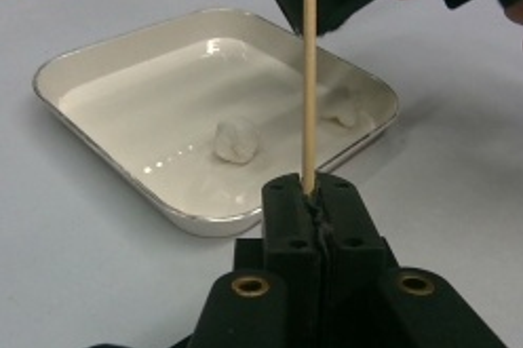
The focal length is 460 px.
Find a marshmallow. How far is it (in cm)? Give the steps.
Pixel: (237, 140)
Endpoints: (214, 142), (258, 142)
Apparent span = 258 − 214 = 44 px
Actual span ≈ 2.2 cm
Distance = focal length × actual span ÷ apparent span = 460 × 2.2 ÷ 44 = 23.0 cm
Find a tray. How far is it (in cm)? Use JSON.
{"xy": [133, 55], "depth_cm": 27.4}
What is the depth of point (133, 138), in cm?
23.1
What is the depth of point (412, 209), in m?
0.216
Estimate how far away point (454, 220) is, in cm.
21.4
